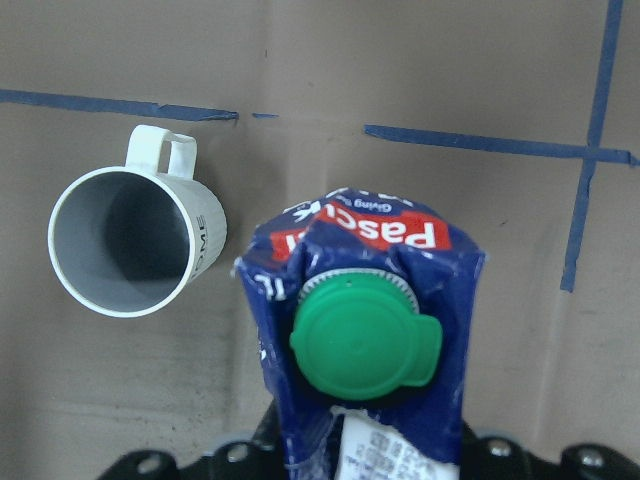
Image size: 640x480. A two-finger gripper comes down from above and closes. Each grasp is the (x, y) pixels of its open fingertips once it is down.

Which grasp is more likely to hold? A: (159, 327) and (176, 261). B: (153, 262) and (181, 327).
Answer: B

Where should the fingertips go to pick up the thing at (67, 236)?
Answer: [[110, 150], [228, 227]]

